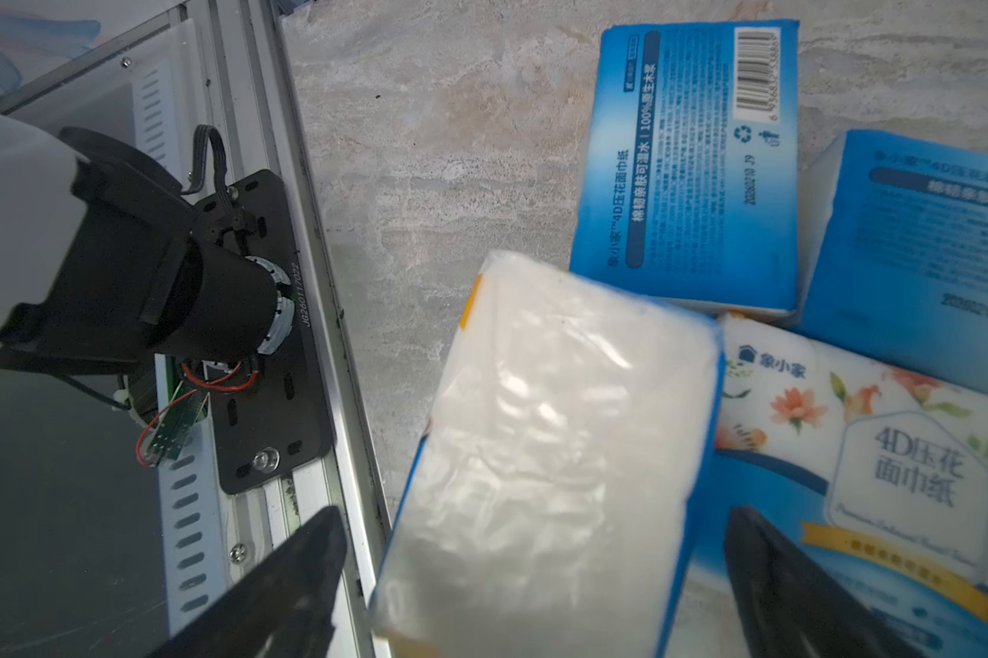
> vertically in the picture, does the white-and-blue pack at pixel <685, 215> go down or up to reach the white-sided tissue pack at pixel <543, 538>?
Down.
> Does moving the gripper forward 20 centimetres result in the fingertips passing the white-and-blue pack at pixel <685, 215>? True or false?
True.
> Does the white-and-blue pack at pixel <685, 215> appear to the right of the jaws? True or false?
True.
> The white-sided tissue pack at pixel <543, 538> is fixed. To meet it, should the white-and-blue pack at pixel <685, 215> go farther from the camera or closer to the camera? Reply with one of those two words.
Closer.
